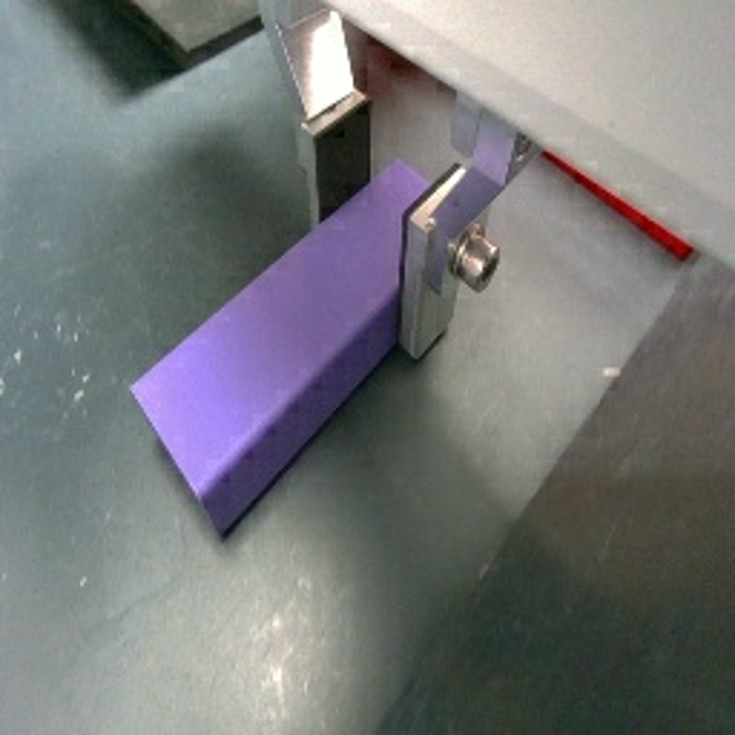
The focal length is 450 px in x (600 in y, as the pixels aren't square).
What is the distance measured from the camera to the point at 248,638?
0.349 ft

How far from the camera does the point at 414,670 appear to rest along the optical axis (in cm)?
10.4

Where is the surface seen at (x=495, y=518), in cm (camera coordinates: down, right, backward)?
(3.1, 3.7, -12.1)

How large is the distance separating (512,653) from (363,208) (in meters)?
0.108

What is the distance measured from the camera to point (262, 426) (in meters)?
0.116

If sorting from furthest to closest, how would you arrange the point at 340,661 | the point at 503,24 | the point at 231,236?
the point at 231,236, the point at 340,661, the point at 503,24

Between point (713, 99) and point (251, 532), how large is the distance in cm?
11.1

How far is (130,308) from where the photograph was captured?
0.148 m

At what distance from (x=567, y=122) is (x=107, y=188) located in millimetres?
170

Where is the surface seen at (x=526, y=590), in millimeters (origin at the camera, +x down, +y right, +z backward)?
(36, 36, -95)

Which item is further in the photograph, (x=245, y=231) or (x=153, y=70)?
(x=153, y=70)

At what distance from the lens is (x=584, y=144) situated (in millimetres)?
65

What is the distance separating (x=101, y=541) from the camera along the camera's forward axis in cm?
11.5

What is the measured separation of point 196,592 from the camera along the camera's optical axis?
110mm

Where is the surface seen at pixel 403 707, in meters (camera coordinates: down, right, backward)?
(0.054, 0.009, -0.094)

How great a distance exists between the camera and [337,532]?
0.118m

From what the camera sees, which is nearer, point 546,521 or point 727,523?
point 727,523

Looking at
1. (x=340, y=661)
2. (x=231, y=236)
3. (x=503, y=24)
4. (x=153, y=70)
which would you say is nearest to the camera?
(x=503, y=24)

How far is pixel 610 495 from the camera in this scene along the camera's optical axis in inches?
3.96

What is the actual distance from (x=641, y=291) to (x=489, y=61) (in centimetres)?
11.8

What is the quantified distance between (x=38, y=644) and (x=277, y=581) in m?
0.056

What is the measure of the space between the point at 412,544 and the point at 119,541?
0.076 metres
